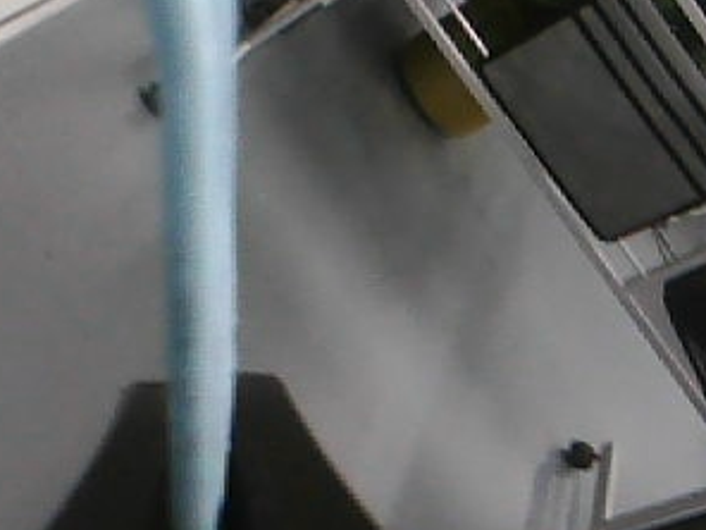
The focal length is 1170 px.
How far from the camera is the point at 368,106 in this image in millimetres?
2534

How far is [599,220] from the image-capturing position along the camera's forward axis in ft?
6.976

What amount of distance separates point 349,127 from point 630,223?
23.87 inches

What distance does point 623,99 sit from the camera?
200.3 cm

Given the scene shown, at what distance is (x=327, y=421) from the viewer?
1.921 metres

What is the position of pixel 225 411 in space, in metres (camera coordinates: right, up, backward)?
(-0.012, -0.013, -0.107)

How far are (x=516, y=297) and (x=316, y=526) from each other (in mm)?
2631

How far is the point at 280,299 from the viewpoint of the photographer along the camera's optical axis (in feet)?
6.441

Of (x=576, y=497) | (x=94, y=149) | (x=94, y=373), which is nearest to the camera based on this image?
(x=94, y=373)

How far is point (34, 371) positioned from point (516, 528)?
1.103 meters

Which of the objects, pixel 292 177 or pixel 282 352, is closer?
pixel 282 352

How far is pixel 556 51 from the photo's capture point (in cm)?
200.0

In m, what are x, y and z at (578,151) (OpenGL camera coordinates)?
(0.382, 0.196, -2.075)

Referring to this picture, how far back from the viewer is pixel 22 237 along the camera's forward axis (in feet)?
5.049

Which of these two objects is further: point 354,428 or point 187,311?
point 354,428

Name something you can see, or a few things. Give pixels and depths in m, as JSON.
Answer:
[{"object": "metal rack", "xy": [616, 91], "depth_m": 2.001}]

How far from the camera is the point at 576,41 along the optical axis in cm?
198.2

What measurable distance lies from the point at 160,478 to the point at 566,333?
2.777m
